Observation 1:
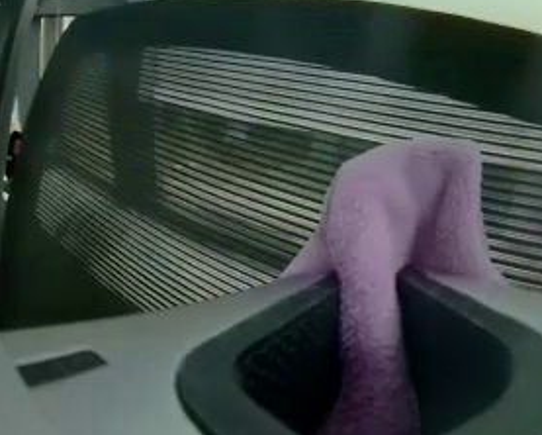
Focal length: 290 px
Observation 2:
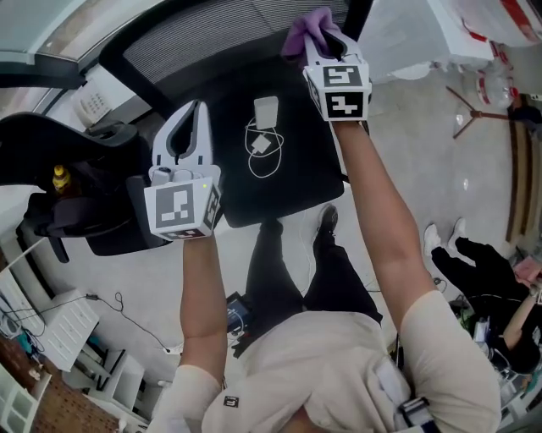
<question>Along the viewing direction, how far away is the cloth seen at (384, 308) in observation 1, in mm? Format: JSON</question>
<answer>{"value_mm": 100}</answer>
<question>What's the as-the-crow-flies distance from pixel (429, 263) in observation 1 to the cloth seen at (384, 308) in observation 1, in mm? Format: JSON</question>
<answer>{"value_mm": 23}</answer>
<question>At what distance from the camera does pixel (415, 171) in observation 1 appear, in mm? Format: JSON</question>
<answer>{"value_mm": 98}</answer>
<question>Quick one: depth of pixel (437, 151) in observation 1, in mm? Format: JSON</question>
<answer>{"value_mm": 94}</answer>
